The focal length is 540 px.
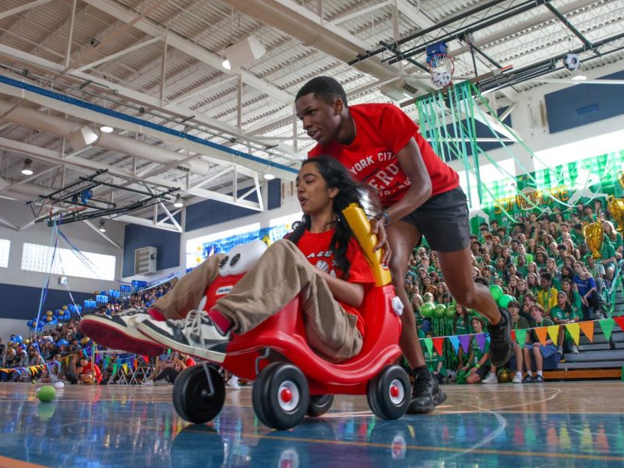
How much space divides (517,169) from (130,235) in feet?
50.4

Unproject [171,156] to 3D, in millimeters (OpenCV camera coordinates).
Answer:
(-3304, -1823, 12656)

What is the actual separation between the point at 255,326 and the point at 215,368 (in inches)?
15.9

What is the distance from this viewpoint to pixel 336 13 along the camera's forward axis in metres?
9.40

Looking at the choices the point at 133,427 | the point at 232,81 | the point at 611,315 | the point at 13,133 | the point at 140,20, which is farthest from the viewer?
the point at 13,133

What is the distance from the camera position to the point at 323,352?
156 cm

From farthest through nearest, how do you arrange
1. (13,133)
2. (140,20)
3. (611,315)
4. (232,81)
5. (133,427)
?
(13,133)
(232,81)
(140,20)
(611,315)
(133,427)

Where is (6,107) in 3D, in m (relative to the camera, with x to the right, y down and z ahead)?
(-5.59, -2.31, 9.79)

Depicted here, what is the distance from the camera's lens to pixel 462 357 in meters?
6.75

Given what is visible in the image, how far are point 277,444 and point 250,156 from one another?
1048 centimetres

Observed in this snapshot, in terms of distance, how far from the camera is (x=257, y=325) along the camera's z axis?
1356mm

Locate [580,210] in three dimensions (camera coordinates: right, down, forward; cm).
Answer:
(453, -39, 939)

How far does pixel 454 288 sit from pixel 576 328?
166 inches

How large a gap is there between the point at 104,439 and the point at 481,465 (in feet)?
2.69

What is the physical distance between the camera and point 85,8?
9163 mm

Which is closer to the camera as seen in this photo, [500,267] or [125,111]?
[500,267]

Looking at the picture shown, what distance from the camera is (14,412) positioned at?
2087 millimetres

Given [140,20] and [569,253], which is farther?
[140,20]

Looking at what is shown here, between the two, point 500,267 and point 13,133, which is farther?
point 13,133

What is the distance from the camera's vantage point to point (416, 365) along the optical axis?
217 centimetres

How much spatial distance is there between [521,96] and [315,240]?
40.6ft

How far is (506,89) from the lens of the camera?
40.2 ft

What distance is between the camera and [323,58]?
1059cm
